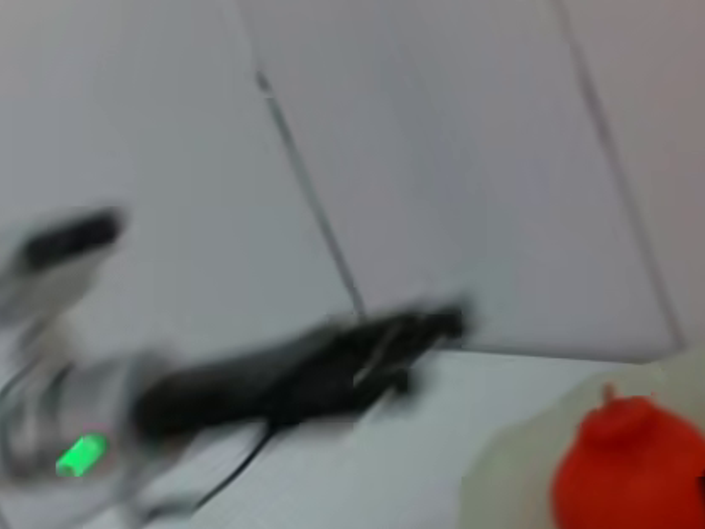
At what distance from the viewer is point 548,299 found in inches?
31.91

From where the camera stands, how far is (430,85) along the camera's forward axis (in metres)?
0.808

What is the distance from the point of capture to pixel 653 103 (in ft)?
2.126

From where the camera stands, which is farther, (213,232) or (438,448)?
(213,232)

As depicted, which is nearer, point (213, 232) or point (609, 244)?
point (609, 244)

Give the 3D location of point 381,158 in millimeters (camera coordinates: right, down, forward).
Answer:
(25, -94, 903)

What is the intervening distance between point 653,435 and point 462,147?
1.168 ft

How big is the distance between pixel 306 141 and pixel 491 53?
0.948ft

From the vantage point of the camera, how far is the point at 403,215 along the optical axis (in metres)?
0.915

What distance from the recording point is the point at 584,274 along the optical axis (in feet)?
2.513

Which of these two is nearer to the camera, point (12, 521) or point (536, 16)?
point (536, 16)

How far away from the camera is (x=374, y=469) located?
756 mm

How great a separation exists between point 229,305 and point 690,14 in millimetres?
523

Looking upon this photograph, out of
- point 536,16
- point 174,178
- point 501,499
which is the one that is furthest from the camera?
point 174,178

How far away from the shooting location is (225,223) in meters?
0.978

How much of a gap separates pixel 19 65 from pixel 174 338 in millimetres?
281

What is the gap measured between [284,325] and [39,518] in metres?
0.289

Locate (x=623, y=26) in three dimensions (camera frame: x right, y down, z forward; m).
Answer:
(0.165, -0.145, 0.641)

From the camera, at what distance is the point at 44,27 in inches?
35.55

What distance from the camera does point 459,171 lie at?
0.826m

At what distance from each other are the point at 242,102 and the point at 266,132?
0.037 meters

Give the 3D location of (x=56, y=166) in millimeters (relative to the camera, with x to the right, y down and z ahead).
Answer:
(-264, -87, 907)

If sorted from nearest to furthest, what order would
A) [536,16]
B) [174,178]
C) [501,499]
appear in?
1. [501,499]
2. [536,16]
3. [174,178]
